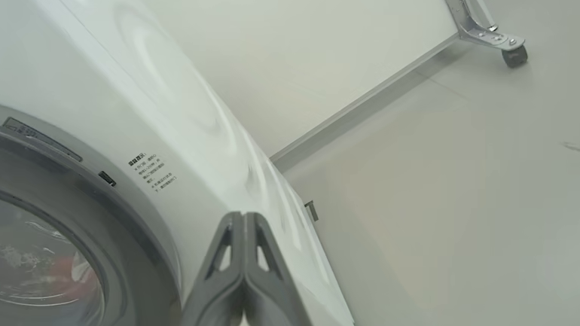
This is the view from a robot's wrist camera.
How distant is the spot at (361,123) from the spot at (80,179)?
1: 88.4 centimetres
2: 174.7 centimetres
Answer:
1
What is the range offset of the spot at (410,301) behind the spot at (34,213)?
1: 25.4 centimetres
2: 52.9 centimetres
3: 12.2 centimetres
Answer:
1
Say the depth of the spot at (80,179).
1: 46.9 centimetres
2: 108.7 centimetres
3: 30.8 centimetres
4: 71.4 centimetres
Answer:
3
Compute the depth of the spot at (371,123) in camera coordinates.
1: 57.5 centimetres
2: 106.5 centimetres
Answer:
2
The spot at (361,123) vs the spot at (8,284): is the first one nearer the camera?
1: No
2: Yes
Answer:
1
